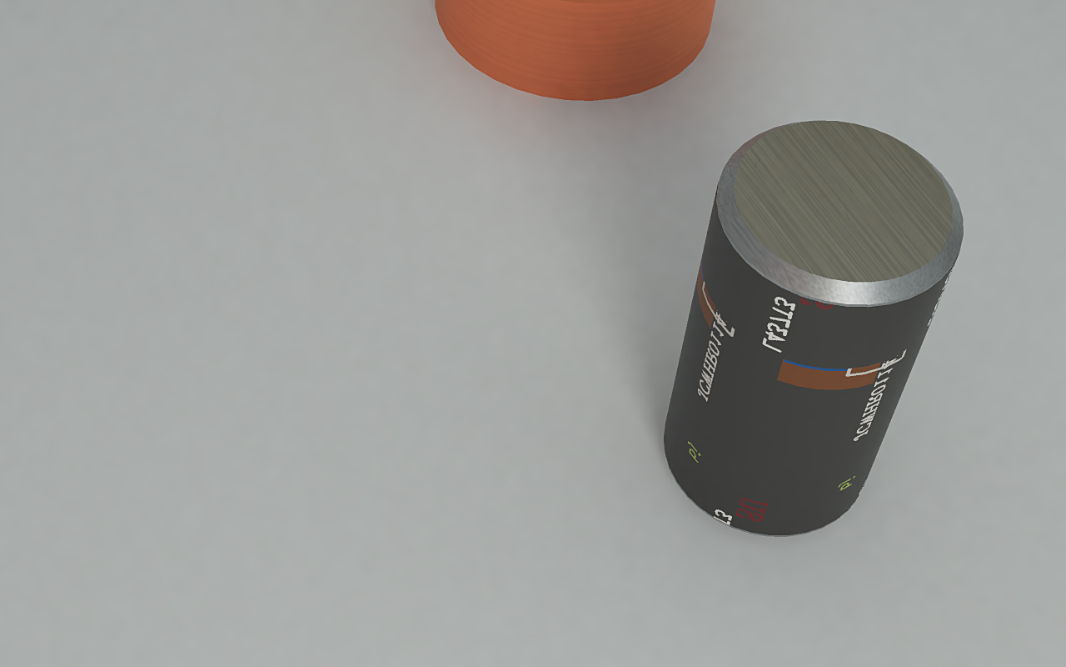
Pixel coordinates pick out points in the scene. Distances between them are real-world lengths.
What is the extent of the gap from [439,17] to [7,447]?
0.243 meters

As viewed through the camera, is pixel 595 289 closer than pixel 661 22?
Yes

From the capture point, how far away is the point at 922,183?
0.434 m

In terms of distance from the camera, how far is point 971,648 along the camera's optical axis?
1.595ft

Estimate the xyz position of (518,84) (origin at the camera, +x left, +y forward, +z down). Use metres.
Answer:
(0.006, 0.620, -0.095)

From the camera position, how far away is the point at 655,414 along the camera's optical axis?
532mm

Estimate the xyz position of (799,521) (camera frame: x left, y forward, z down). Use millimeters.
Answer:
(-81, 495, 57)

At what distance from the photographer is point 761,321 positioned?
0.428 metres

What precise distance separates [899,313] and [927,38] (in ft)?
0.886

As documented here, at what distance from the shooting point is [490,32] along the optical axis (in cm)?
60.9

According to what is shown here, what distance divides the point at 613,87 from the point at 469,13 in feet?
0.201

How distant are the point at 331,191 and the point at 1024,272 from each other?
0.821 feet

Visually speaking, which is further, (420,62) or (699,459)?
(420,62)

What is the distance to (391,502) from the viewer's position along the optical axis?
505mm

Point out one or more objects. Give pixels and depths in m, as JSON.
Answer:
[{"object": "can", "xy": [806, 322], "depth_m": 0.420}]

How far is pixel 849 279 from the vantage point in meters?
0.411

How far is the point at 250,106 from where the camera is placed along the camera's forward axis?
0.608 meters

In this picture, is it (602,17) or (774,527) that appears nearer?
(774,527)
